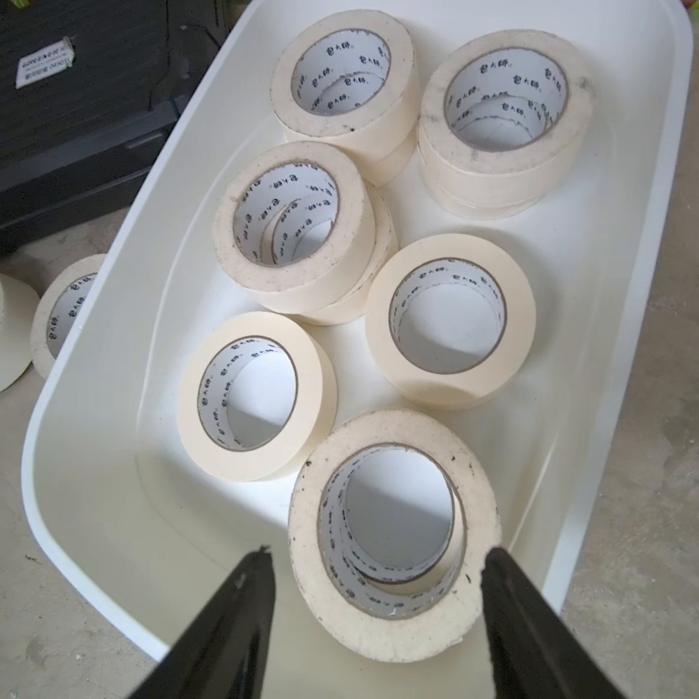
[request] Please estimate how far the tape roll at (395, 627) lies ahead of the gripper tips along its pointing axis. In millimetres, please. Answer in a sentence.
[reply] Only counting the approach direction, the tape roll at (395, 627) is forward of the fingertip plane by 55 mm.
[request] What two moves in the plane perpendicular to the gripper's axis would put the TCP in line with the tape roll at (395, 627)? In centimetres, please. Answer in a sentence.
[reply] The in-plane displacement from the gripper axis to the tape roll at (395, 627) amounts to 1.1 cm right and 11.5 cm down.
